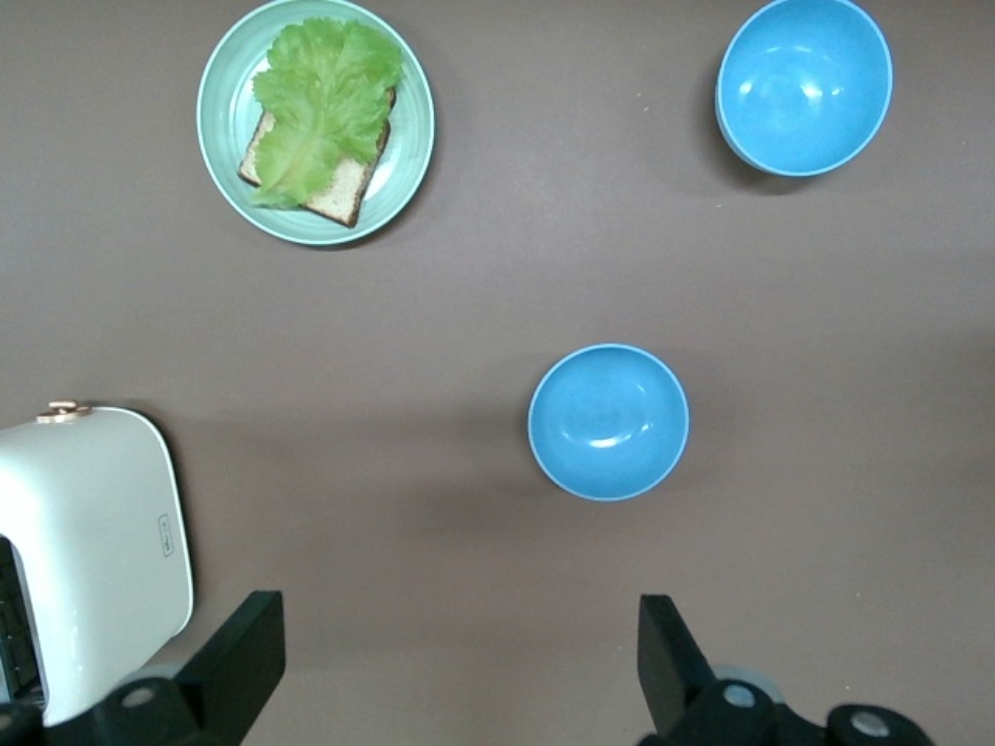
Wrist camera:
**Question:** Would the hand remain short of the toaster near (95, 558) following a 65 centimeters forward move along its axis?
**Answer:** No

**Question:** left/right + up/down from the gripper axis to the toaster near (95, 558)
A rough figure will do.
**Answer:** Left by 29 centimeters; down by 9 centimeters

